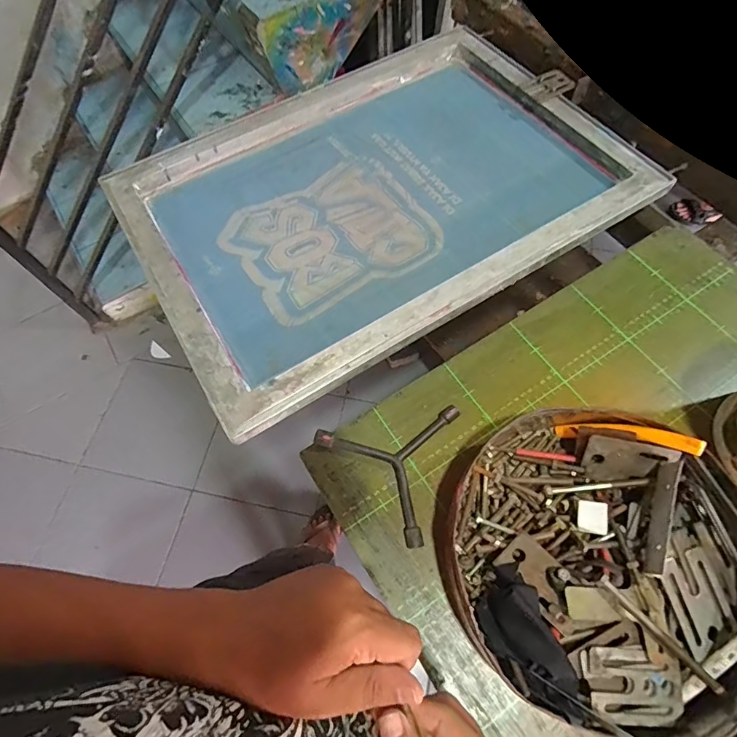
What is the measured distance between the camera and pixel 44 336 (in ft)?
5.522

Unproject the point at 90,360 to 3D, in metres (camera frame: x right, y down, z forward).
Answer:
(-1.012, -0.030, 1.619)

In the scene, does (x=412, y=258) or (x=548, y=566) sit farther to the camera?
(x=412, y=258)

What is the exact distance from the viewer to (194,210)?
65.0 cm

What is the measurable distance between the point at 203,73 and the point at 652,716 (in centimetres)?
175.5

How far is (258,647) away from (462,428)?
0.312 meters

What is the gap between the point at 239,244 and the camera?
621 mm

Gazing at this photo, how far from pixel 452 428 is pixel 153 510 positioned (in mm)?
1227

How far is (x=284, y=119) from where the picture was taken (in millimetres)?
702

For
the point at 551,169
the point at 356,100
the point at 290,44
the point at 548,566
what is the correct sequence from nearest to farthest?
the point at 548,566
the point at 551,169
the point at 356,100
the point at 290,44

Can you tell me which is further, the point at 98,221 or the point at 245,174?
the point at 98,221

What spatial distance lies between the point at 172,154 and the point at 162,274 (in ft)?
0.709

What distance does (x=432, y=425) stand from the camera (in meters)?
0.496

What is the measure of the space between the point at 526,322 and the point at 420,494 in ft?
0.821

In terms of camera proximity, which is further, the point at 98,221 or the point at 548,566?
the point at 98,221

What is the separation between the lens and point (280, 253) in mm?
613

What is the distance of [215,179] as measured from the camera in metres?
0.674

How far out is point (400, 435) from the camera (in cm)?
50.1

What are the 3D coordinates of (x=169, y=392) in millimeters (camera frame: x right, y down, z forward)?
(-681, 84, 1519)

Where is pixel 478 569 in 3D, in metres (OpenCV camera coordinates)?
(0.105, 0.192, 0.423)

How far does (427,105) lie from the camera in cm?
72.6

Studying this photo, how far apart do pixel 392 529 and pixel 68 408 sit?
1486mm

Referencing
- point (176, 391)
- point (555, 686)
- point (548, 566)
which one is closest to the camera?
point (555, 686)
